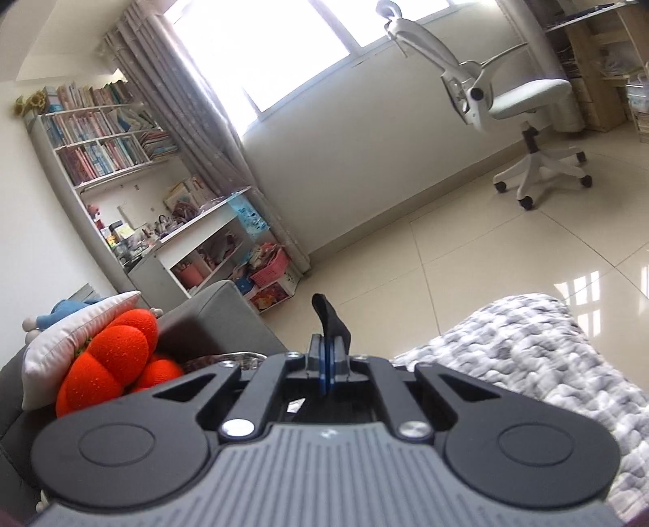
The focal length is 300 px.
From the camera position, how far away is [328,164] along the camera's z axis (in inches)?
75.40

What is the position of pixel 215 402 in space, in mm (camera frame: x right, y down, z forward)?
(-28, 34, 69)

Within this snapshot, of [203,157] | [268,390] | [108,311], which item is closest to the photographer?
[268,390]

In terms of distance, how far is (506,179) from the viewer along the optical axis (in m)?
1.33

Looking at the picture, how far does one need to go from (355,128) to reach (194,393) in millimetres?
1960

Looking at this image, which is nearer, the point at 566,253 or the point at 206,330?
the point at 206,330

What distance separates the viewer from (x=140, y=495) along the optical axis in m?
0.03

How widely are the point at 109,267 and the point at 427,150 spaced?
1936 millimetres

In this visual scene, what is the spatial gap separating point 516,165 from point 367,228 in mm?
1084

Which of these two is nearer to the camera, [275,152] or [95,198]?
[95,198]

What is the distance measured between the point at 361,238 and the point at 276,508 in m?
2.08

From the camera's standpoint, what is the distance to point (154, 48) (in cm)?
143.3

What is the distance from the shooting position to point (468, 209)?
58.30 inches

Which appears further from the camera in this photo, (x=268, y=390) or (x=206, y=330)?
(x=206, y=330)

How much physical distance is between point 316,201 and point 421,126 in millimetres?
871

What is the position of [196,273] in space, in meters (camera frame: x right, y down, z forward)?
(-0.735, 0.020, 1.625)

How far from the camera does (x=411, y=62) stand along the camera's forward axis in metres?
1.51

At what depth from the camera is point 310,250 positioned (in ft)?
7.21

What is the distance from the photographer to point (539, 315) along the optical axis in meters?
0.25

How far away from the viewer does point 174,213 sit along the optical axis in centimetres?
179.3

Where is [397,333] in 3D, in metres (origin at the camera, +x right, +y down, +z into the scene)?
(0.260, 0.228, 1.046)

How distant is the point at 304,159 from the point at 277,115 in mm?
359

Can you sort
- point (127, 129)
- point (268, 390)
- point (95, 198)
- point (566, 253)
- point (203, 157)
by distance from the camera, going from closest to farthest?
point (268, 390) < point (566, 253) < point (95, 198) < point (127, 129) < point (203, 157)
